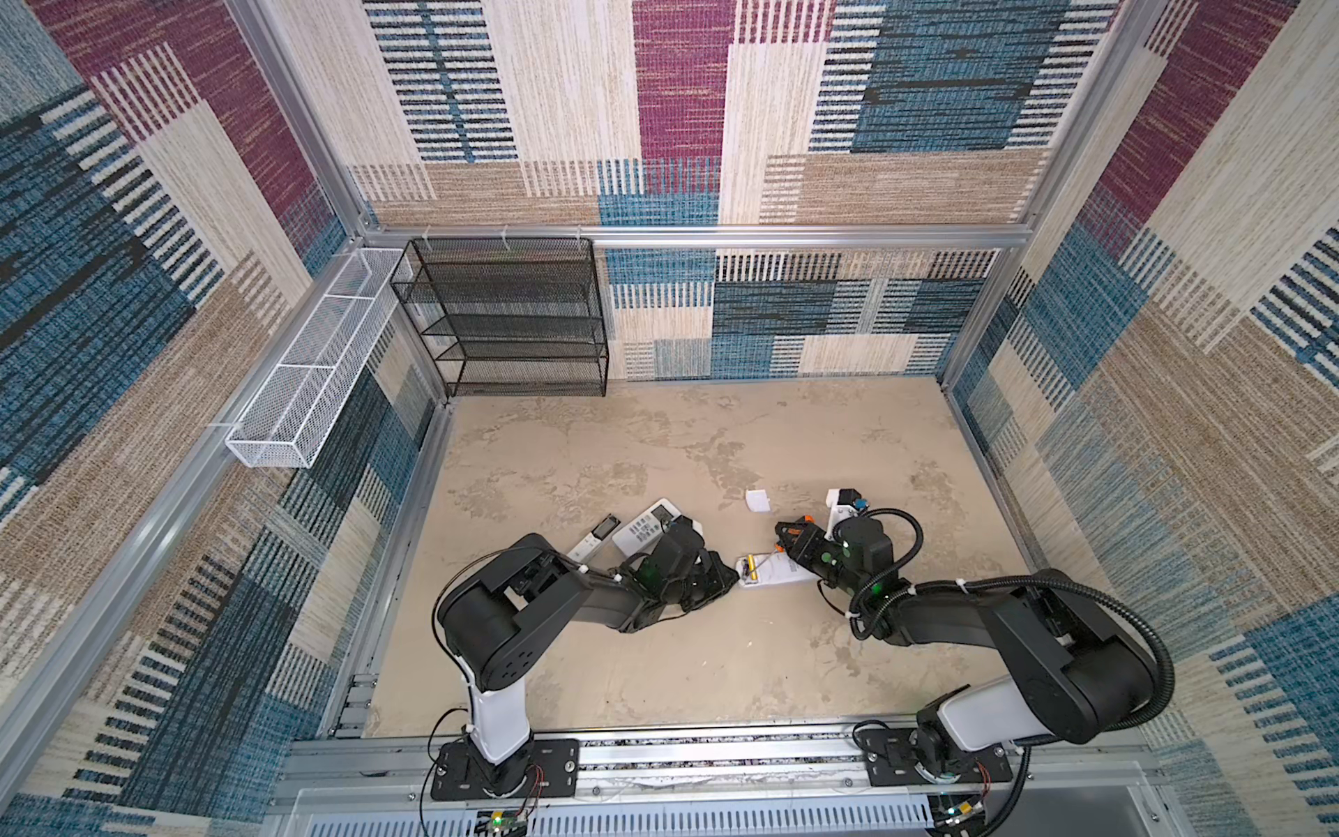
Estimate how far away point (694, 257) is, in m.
1.040
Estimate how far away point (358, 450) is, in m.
0.948
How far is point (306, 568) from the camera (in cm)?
80.9
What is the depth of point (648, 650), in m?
0.855
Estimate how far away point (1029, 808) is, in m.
0.716
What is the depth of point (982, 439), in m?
1.167
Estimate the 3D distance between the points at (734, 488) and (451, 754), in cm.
63.3
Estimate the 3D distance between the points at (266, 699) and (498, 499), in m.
0.448
